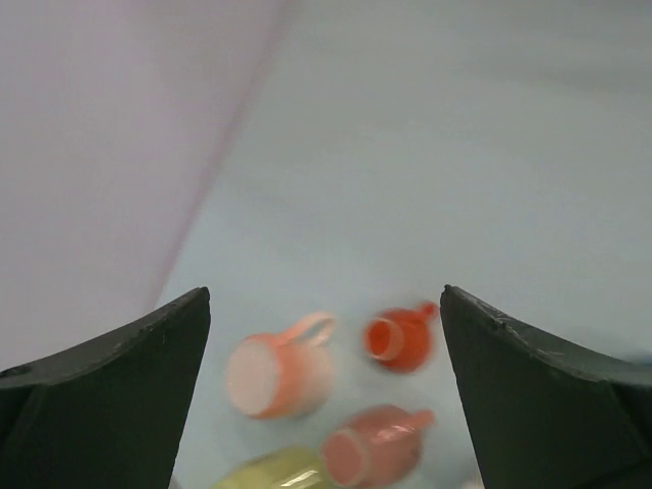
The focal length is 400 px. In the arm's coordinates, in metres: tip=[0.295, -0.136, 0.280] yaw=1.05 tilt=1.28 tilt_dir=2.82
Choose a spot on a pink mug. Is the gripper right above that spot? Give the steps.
Pink mug: at (374, 448)
Spot straight below the gripper: (495, 347)
Gap right in the image ≈ -0.085 m
Gap up in the image ≈ -0.080 m
Image right, in the arm's axes = (cos(yaw), sin(yaw)) = (cos(1.05), sin(1.05)) = (0.498, 0.867)
Image up, in the arm's axes = (-sin(yaw), cos(yaw)) = (-0.867, 0.498)
Move = gap right * image right + gap up * image up = -0.085 * (0.498, 0.867) + (-0.080) * (-0.867, 0.498) = (0.027, -0.114) m
Target = tip + move = (0.295, -0.136) + (0.027, -0.114) = (0.322, -0.250) m
Distance to move = sqrt(0.027^2 + (-0.114)^2) = 0.117 m
Lined up (within 0.02 m)? 0.117 >= 0.02, so no
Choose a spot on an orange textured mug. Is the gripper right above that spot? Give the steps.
Orange textured mug: at (397, 338)
Spot straight below the gripper: (495, 347)
Gap right in the image ≈ -0.069 m
Gap up in the image ≈ 0.008 m
Image right, in the arm's axes = (cos(yaw), sin(yaw)) = (cos(1.05), sin(1.05)) = (0.498, 0.867)
Image up, in the arm's axes = (-sin(yaw), cos(yaw)) = (-0.867, 0.498)
Move = gap right * image right + gap up * image up = -0.069 * (0.498, 0.867) + 0.008 * (-0.867, 0.498) = (-0.041, -0.056) m
Target = tip + move = (0.295, -0.136) + (-0.041, -0.056) = (0.254, -0.192) m
Distance to move = sqrt((-0.041)^2 + (-0.056)^2) = 0.069 m
Lined up (within 0.02 m)? 0.069 >= 0.02, so no
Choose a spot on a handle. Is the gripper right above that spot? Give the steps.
Handle: at (318, 320)
Spot straight below the gripper: (495, 347)
Gap right in the image ≈ -0.170 m
Gap up in the image ≈ 0.036 m
Image right, in the arm's axes = (cos(yaw), sin(yaw)) = (cos(1.05), sin(1.05)) = (0.498, 0.867)
Image up, in the arm's axes = (-sin(yaw), cos(yaw)) = (-0.867, 0.498)
Move = gap right * image right + gap up * image up = -0.170 * (0.498, 0.867) + 0.036 * (-0.867, 0.498) = (-0.116, -0.129) m
Target = tip + move = (0.295, -0.136) + (-0.116, -0.129) = (0.179, -0.265) m
Distance to move = sqrt((-0.116)^2 + (-0.129)^2) = 0.173 m
Lined up (within 0.02 m)? 0.173 >= 0.02, so no
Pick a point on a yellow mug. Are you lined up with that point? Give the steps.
Yellow mug: at (292, 468)
Spot straight below the gripper: (495, 347)
Gap right in the image ≈ -0.190 m
Gap up in the image ≈ -0.107 m
Image right, in the arm's axes = (cos(yaw), sin(yaw)) = (cos(1.05), sin(1.05)) = (0.498, 0.867)
Image up, in the arm's axes = (-sin(yaw), cos(yaw)) = (-0.867, 0.498)
Move = gap right * image right + gap up * image up = -0.190 * (0.498, 0.867) + (-0.107) * (-0.867, 0.498) = (-0.002, -0.218) m
Target = tip + move = (0.295, -0.136) + (-0.002, -0.218) = (0.293, -0.354) m
Distance to move = sqrt((-0.002)^2 + (-0.218)^2) = 0.218 m
Lined up (within 0.02 m)? 0.218 >= 0.02, so no
